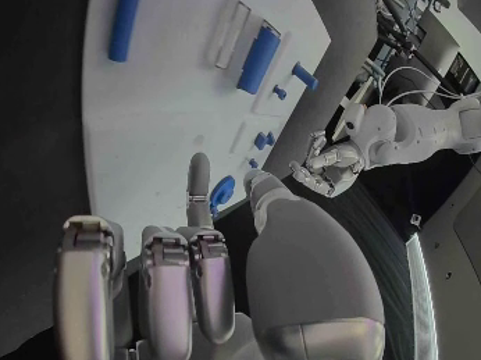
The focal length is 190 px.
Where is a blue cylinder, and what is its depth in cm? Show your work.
Position in the image: (259, 57)
Opposite edges: (244, 89), (273, 28)
Span in the image = √((273 - 244)² + (89 - 28)²) = 68 px
Actual span ≈ 6.2 cm
Distance = focal length × actual span / span in the image = 190 × 6.2 / 68 = 17.3 cm
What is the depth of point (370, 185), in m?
2.028
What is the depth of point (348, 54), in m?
0.403
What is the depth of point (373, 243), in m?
1.452
